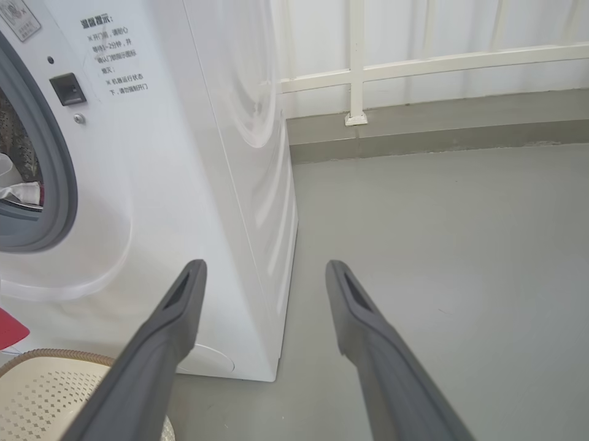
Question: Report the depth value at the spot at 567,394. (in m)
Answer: 0.427 metres

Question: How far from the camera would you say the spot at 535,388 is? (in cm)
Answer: 43.8 centimetres

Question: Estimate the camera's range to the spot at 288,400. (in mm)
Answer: 451 millimetres

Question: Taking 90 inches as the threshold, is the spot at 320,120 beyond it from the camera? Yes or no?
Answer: No

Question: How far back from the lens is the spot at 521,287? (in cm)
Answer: 58.3 centimetres

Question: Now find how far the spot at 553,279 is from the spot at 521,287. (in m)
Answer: 0.063 metres

